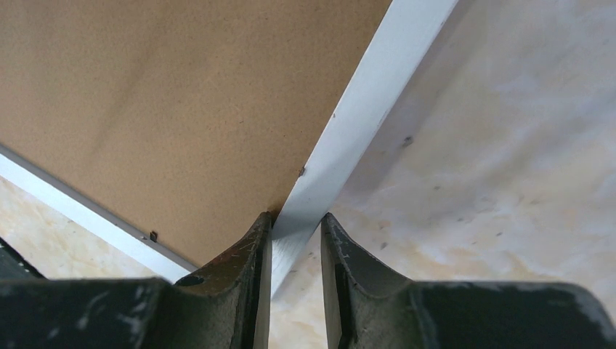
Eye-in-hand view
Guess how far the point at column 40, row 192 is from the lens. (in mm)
201
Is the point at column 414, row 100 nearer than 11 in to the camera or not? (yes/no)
Yes
